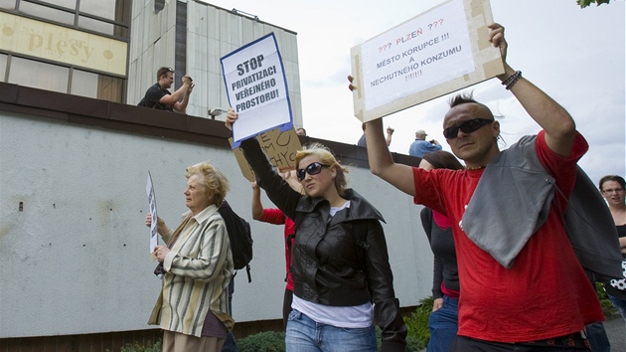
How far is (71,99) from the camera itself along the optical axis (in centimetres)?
612

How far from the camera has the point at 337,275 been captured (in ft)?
9.41

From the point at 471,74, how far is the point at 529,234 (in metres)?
0.72

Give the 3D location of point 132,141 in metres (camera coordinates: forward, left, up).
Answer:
(6.51, 2.30, 0.44)

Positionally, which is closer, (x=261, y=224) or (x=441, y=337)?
(x=441, y=337)

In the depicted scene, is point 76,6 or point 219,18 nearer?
point 76,6

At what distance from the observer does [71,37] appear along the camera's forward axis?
1291 cm

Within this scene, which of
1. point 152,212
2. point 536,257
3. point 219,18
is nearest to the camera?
point 536,257

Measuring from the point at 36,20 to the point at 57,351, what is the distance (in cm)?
991

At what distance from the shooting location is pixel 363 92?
2705 mm

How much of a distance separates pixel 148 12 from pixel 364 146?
2279 centimetres

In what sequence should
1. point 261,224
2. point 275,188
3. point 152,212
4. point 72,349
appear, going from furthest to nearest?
point 261,224 > point 72,349 > point 152,212 > point 275,188

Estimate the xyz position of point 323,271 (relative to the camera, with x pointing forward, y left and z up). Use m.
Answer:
(2.88, -0.06, -0.54)

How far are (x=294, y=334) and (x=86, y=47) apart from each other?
40.2 feet

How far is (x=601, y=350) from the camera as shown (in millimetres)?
3824

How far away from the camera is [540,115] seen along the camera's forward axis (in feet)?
6.64

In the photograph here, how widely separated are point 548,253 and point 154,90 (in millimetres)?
6579

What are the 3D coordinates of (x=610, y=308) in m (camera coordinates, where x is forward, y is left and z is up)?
(9.72, -5.66, -2.52)

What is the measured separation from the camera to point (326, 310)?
9.29 ft

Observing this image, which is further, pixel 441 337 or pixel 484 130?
pixel 441 337

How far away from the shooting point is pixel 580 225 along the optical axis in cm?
215

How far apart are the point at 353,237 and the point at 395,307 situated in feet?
1.48

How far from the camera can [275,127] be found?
3.00m
